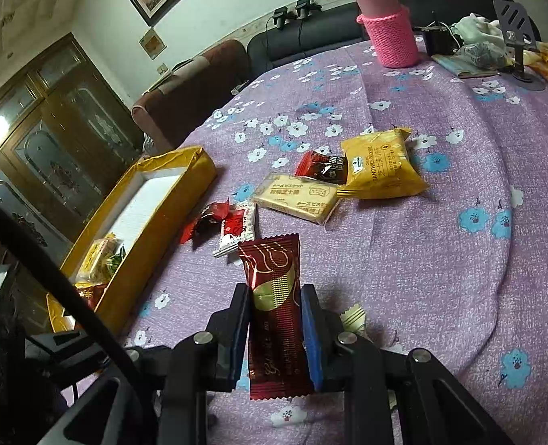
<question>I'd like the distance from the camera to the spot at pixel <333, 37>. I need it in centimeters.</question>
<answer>about 103.9 centimeters</answer>
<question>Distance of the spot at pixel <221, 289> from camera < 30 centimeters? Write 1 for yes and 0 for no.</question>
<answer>1</answer>
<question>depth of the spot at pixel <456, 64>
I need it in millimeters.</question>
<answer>about 230 millimeters</answer>
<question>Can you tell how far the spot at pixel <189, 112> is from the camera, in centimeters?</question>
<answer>about 129.9 centimeters</answer>
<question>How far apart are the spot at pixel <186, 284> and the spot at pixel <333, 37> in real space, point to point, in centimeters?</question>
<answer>about 140.5 centimeters</answer>
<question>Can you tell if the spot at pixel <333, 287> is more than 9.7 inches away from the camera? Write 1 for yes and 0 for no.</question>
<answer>0</answer>
